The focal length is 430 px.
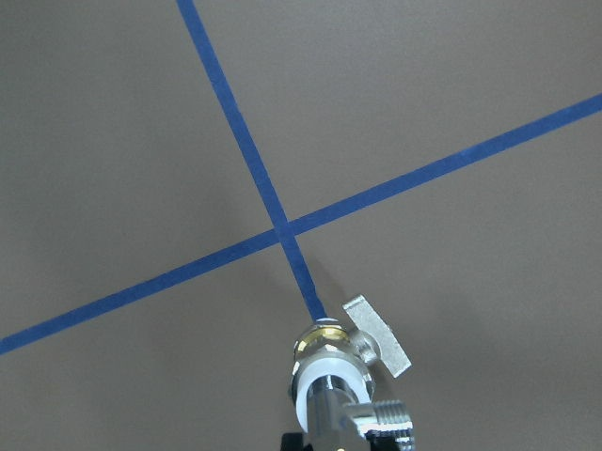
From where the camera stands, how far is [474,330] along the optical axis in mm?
281

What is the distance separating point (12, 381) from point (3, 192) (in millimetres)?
131

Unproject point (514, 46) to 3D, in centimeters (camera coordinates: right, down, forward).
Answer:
(13.3, -11.1, 27.1)

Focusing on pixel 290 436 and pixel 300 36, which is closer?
pixel 290 436

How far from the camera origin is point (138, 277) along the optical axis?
29.1 centimetres

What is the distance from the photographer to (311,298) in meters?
0.286

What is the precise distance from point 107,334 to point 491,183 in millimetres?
272

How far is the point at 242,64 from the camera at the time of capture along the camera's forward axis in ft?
0.921

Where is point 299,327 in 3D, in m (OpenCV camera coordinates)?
(-0.001, 0.068, 0.287)

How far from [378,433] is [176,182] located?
20.0cm

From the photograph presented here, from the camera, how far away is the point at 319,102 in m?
0.279

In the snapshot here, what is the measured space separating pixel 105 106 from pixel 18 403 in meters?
0.214

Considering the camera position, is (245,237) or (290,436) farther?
(245,237)

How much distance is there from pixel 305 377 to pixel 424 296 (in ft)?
0.376

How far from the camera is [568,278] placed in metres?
0.276

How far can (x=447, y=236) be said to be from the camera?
279 mm

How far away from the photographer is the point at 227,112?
0.283 metres

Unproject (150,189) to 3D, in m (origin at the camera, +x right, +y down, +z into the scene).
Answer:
(-0.100, -0.023, 0.288)

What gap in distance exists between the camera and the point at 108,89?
286 millimetres

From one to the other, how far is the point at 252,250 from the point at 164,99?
4.53 inches
